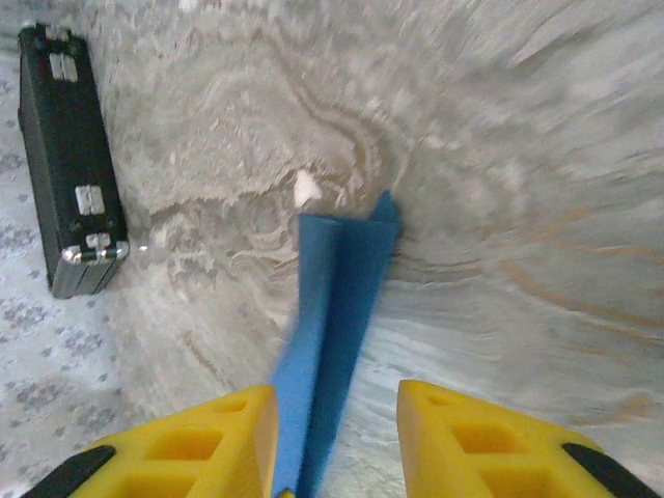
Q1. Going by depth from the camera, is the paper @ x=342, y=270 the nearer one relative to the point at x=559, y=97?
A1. no

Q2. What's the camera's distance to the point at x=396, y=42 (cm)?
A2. That's 14.9 centimeters.

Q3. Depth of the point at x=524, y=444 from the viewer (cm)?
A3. Close to 6.4 centimeters.

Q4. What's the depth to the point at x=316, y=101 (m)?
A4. The camera is 0.187 meters from the point at x=316, y=101.

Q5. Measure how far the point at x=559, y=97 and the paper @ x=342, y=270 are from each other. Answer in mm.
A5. My estimate is 104 millimeters.

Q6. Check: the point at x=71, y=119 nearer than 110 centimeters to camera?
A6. yes

